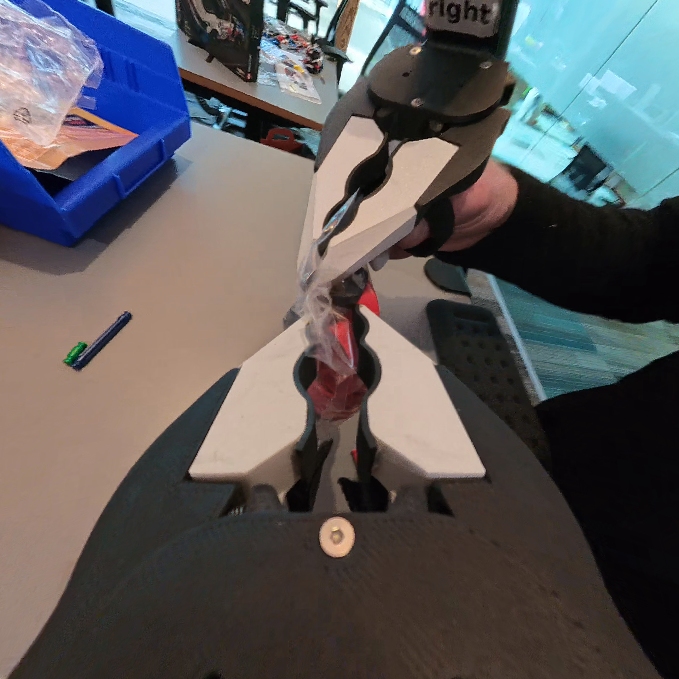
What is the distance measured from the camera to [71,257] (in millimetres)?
246

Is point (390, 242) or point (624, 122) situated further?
point (624, 122)

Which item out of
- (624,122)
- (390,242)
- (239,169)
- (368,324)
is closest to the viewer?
(368,324)

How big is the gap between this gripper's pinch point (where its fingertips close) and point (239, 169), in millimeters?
344

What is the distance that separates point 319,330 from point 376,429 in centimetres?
5.5

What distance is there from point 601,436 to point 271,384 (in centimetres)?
33.1

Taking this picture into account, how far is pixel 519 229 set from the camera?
22.2cm

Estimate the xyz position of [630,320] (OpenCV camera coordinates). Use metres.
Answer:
(0.327, -0.021, 0.320)

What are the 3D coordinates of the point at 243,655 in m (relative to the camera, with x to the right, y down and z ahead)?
(-0.013, 0.042, 0.038)

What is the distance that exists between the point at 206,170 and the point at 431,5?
0.310 metres

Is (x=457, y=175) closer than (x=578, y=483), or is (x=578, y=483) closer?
(x=457, y=175)

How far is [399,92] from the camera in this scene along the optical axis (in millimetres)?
151

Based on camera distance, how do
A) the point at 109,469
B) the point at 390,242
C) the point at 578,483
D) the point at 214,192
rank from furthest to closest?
the point at 214,192 → the point at 578,483 → the point at 109,469 → the point at 390,242

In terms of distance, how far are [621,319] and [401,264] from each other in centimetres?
25.6

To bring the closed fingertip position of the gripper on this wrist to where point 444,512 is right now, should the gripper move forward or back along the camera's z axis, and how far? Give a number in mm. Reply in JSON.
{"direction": "back", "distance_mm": 94}

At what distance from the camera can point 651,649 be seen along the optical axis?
0.693 feet

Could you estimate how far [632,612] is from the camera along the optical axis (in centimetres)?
22.4

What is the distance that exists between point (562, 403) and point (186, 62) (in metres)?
1.694

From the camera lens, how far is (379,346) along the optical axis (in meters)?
0.104

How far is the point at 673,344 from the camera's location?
9.055 feet

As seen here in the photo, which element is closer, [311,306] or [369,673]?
[369,673]

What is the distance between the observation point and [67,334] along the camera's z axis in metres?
0.214

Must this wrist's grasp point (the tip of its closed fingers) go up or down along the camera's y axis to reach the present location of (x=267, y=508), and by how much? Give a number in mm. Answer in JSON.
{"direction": "down", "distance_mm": 49}

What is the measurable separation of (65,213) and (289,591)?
0.287m

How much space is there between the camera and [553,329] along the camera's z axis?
224.1 cm

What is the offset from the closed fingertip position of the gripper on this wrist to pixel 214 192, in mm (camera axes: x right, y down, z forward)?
(-152, -163, 194)

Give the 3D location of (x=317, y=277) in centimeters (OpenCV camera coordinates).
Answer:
(-1.0, -2.9, 13.2)
